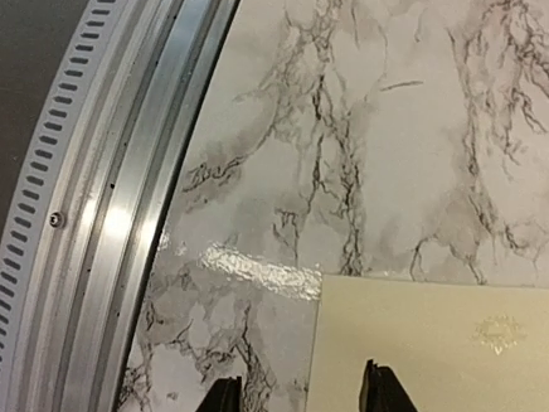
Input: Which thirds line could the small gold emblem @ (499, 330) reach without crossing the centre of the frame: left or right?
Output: right
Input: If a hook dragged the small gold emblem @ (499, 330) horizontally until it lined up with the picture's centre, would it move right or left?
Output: left
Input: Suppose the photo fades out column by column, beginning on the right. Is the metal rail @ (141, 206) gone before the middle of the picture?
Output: no
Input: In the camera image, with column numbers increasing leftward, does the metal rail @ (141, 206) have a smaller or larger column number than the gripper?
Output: larger
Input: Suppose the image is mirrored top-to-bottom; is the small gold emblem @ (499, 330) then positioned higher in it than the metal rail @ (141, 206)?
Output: yes
